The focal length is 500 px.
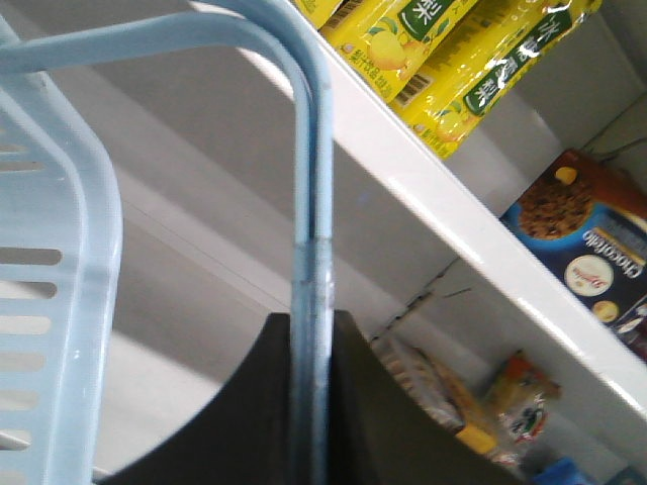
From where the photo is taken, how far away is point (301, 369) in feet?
0.315

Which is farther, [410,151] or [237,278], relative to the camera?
[237,278]

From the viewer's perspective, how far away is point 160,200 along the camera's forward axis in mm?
621

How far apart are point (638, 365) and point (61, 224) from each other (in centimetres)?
42.1

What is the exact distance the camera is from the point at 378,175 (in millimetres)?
267

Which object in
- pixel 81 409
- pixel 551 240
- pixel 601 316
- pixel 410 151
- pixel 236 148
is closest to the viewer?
pixel 81 409

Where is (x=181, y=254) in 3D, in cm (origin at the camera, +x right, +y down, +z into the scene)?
(-17.1, 4.3, 64.1)

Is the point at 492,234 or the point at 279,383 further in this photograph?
the point at 492,234

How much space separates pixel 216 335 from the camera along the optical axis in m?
0.576

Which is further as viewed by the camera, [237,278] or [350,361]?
[237,278]

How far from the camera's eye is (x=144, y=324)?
0.500 meters

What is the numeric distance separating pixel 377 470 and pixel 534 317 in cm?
30.7

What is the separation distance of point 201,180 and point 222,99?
0.360 feet

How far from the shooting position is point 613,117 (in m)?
0.704

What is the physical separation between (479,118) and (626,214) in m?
0.217

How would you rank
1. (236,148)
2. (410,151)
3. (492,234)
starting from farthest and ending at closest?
1. (236,148)
2. (492,234)
3. (410,151)

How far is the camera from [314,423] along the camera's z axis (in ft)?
0.299

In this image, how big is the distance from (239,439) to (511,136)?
69.6 cm

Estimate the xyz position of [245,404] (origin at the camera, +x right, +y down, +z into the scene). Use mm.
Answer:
(-11, 29, 77)

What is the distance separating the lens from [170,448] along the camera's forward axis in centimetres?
6.5

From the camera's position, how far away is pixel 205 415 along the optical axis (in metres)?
0.074

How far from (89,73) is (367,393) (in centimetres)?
53.8

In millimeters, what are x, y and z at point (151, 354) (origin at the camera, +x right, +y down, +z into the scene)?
(-156, 128, 478)
